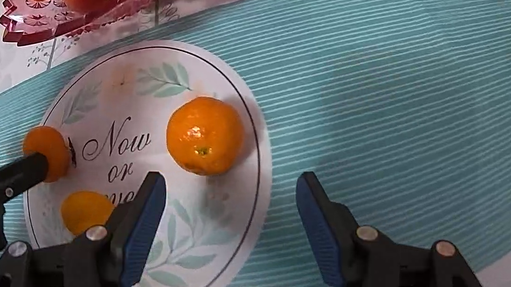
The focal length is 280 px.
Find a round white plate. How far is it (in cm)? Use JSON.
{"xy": [114, 111], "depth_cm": 19.5}
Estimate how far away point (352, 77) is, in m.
0.16
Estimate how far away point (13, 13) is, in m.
0.20
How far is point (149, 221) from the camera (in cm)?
9.5
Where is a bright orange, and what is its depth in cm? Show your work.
Position in the image: (205, 130)
Edge pixels: (167, 125), (242, 146)
Span in pixels = √((242 - 167)² + (146 - 125)²) = 78 px
True span ≈ 3.8 cm
Depth = focal length · true span / span in pixels = 280 · 3.8 / 78 = 13.6 cm
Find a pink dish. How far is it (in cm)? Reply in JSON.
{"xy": [29, 21], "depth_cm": 20.4}
